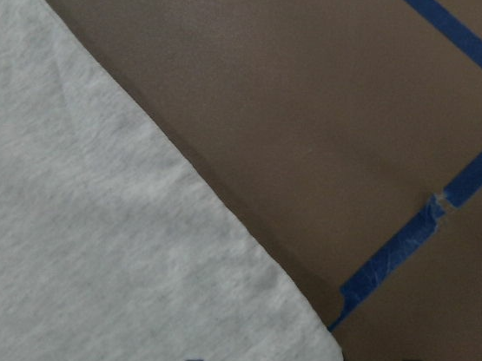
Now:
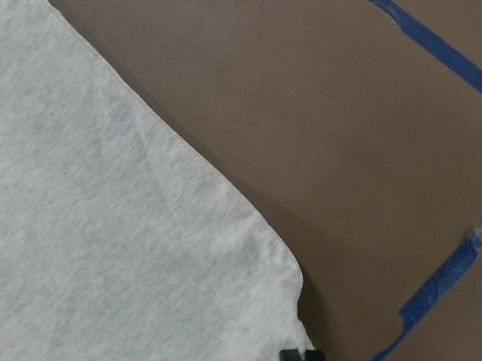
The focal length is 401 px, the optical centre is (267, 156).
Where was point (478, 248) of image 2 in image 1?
[437, 218]
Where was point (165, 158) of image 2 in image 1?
[83, 92]
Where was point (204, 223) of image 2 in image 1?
[120, 170]
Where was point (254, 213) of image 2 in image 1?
[181, 162]
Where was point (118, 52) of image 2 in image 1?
out of view
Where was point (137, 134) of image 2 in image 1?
[54, 63]
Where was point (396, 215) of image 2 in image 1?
[347, 174]
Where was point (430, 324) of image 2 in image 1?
[376, 304]
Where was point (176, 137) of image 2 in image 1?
[98, 68]
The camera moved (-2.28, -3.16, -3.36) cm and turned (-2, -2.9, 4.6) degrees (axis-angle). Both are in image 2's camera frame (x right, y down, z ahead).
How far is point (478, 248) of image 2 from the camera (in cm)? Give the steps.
In image 1: (437, 218)
Lens distortion: small
Corrected for the turn = (437, 218) rotated by (2, 2.9, -4.6) degrees = (465, 190)
Parallax in y = 190 - 248 = -58 px
Pixels from centre = 190 - 156 = 34 px
Depth = (focal length × move down - pixels from centre × move ahead) / parallax = (401 × (-3.16) - 34 × (-3.36)) / (-58) = (-1267.16 - (-114.24)) / (-58) = -1152.92 / (-58) = 19.9 cm
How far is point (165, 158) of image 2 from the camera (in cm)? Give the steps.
In image 1: (83, 92)
Lens distortion: small
Corrected for the turn = (83, 92) rotated by (2, 2.9, -4.6) degrees = (101, 93)
Parallax in y = 93 - 158 = -65 px
Pixels from centre = 93 - 156 = -63 px
Depth = (focal length × move down - pixels from centre × move ahead) / parallax = (401 × (-3.16) - (-63) × (-3.36)) / (-65) = (-1267.16 - 211.68) / (-65) = -1478.84 / (-65) = 22.8 cm
